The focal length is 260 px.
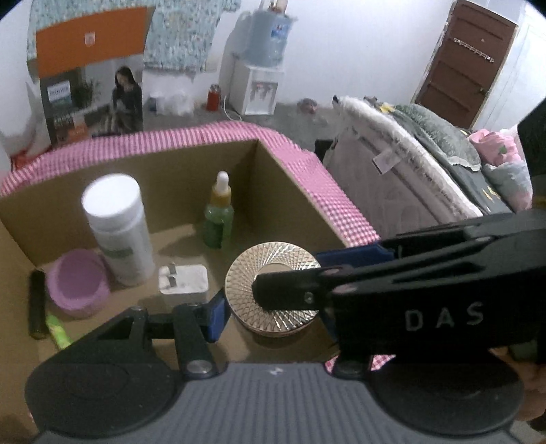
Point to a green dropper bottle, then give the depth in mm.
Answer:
[218,216], 263 mm

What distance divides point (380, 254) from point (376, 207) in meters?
0.599

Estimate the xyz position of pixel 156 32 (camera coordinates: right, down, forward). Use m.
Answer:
(-0.737, -1.244, 1.076)

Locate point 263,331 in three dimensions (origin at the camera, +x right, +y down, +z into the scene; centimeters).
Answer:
(-0.6, 4.9, 12.2)

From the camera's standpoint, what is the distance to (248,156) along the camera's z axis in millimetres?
284

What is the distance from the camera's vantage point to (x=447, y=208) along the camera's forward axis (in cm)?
47.7

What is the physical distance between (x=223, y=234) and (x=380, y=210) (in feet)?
1.760

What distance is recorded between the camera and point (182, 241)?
29.5 centimetres

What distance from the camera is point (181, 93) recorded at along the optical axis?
1463 mm

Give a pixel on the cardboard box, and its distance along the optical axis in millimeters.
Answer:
[297,191], 235 millimeters

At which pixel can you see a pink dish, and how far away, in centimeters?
(76, 283), 21.1 centimeters

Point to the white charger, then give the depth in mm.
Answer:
(184, 283), 209 mm

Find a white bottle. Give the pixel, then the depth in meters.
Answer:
[117,229], 0.178 meters

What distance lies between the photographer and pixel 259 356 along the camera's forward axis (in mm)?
225

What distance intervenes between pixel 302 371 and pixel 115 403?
48 millimetres

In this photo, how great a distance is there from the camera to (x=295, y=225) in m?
0.251

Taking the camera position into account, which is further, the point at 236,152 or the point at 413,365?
the point at 236,152

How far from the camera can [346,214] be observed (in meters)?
0.388

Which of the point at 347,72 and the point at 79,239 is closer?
the point at 79,239

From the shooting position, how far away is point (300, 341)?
24.3 cm

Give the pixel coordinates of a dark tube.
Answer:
(37, 304)

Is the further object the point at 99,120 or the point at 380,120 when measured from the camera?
the point at 99,120

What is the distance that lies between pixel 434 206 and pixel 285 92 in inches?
69.43
